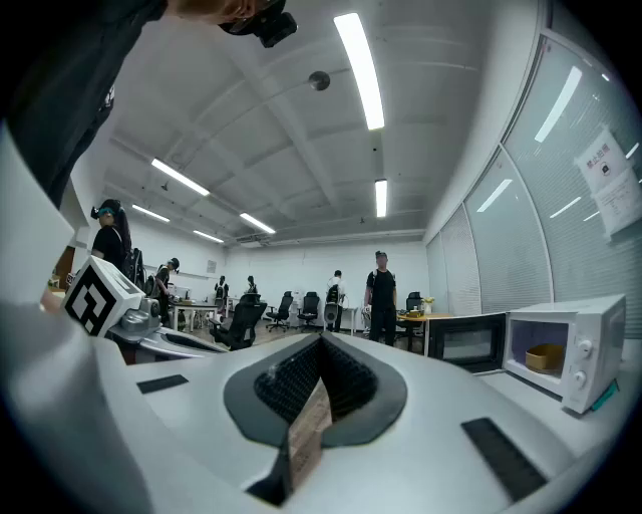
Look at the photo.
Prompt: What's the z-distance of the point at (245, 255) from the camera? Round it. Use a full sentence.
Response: The range from the camera to the point at (245, 255) is 5.9 m.

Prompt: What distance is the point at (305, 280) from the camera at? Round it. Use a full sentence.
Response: The range from the camera to the point at (305, 280) is 4.7 m.

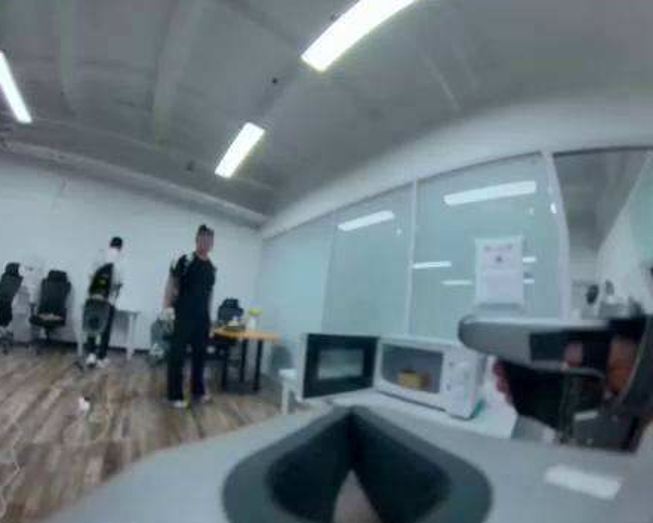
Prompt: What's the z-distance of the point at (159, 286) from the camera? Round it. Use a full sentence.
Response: The range from the camera to the point at (159, 286) is 3.2 m.

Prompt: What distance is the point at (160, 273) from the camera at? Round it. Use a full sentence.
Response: The range from the camera to the point at (160, 273) is 3.2 m.

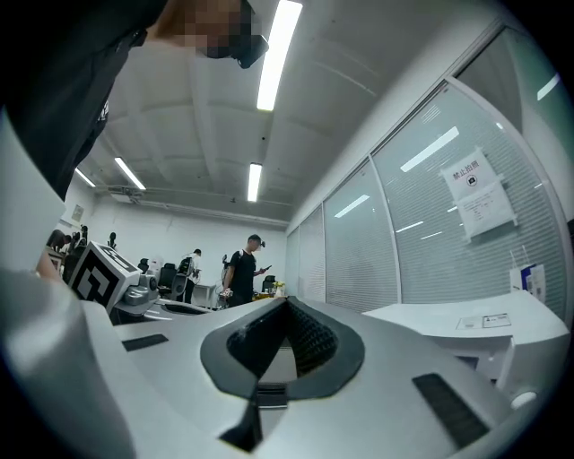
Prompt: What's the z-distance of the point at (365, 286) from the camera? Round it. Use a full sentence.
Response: The range from the camera to the point at (365, 286) is 1.1 m.

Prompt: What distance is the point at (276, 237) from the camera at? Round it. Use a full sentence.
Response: The range from the camera to the point at (276, 237) is 4.1 m.

